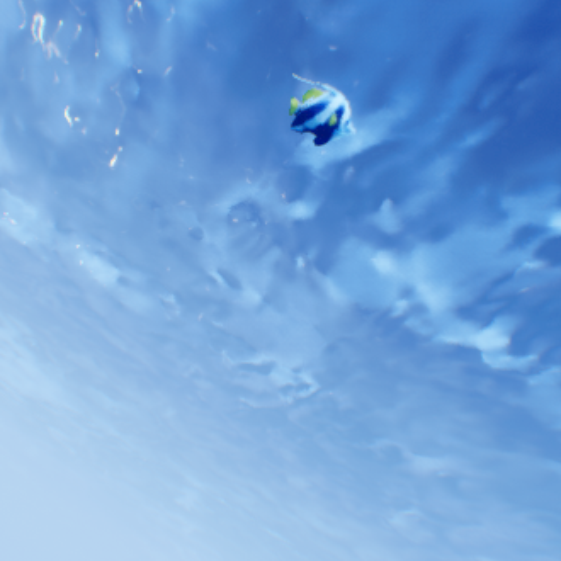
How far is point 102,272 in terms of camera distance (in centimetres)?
1924

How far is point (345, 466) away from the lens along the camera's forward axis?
72.3 feet

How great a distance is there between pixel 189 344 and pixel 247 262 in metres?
6.60

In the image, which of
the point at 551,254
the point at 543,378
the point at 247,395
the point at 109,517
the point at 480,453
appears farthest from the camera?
the point at 109,517

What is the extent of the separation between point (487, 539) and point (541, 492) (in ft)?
17.0

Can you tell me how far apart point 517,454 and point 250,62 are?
42.3 ft

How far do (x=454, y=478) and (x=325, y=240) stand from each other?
10410mm

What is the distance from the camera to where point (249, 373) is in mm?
19864

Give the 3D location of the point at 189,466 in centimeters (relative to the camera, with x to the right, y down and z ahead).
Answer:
(-519, 1026, 3216)

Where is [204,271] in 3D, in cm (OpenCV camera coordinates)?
(-226, -35, 1614)

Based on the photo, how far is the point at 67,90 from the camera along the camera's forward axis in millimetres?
12797

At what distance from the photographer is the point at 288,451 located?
77.5 ft

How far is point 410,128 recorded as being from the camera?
952cm

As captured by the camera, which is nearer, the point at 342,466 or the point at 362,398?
the point at 362,398

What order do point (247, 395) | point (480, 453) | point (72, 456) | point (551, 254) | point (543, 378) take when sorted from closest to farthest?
point (551, 254)
point (543, 378)
point (480, 453)
point (247, 395)
point (72, 456)

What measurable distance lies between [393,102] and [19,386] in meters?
35.6

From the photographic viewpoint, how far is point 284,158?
11.4 m

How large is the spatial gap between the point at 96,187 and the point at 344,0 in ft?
32.0

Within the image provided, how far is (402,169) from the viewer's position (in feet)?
33.7

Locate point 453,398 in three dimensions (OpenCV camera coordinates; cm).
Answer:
(463, 308, 1534)

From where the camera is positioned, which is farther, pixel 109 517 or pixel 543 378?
pixel 109 517

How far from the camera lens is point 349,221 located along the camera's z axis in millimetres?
11971
